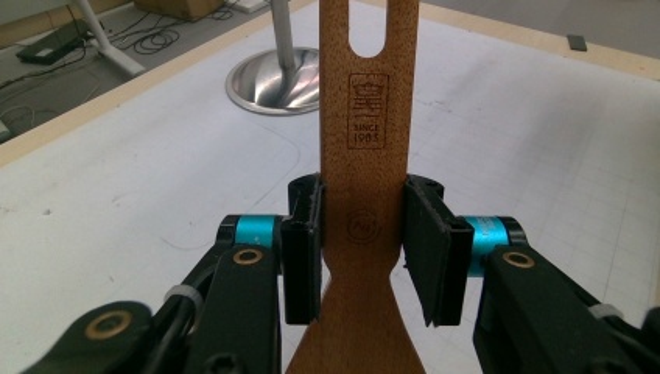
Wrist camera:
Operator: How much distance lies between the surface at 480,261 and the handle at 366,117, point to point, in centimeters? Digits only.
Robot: 4.4
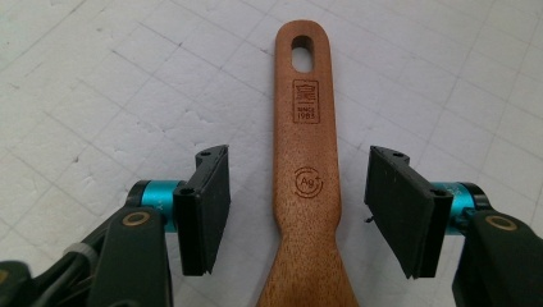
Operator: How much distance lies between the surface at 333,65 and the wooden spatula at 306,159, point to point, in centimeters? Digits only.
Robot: 5.2
